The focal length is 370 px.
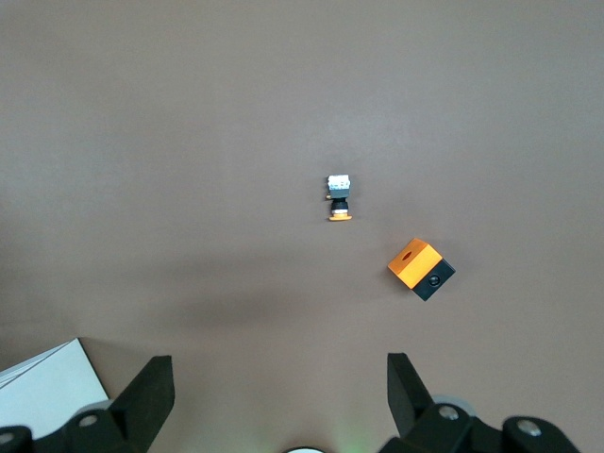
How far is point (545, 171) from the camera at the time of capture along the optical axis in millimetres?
638

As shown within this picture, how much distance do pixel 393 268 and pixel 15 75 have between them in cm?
72.2

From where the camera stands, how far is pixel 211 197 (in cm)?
64.4

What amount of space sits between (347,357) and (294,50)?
554 millimetres

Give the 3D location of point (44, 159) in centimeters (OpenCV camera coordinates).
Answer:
(-45.4, -11.9, 63.4)

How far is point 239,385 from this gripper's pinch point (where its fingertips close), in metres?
0.586

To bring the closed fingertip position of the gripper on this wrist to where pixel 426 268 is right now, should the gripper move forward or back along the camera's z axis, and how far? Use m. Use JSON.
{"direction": "forward", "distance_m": 0.417}

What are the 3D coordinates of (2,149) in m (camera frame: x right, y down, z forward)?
(-0.526, -0.137, 0.631)

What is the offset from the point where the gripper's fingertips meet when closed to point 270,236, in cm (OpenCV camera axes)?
(-4.9, -4.5, 48.9)

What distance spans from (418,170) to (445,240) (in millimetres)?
135

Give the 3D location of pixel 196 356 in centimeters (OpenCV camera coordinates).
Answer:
(-20.0, 23.9, 67.9)

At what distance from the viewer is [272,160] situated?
636 millimetres

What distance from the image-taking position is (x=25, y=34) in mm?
608

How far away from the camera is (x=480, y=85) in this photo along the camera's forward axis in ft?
2.033

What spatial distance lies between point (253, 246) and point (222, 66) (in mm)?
313

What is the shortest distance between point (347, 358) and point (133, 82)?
620 mm

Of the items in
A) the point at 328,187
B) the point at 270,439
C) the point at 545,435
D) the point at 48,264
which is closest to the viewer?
the point at 545,435

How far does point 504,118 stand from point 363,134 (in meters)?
0.245

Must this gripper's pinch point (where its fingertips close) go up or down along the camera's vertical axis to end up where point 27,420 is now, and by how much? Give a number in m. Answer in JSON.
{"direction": "down", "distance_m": 0.213}

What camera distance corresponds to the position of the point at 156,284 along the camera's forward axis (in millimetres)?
662

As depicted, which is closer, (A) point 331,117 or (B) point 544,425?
(B) point 544,425

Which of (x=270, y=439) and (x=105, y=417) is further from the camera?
(x=270, y=439)

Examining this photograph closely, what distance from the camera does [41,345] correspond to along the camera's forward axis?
0.674 metres

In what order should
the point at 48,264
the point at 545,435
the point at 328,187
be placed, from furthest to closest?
the point at 48,264 > the point at 328,187 > the point at 545,435

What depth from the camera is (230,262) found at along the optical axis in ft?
2.159

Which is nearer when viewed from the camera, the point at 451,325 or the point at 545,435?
the point at 545,435

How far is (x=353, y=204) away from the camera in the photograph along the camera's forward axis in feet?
2.117
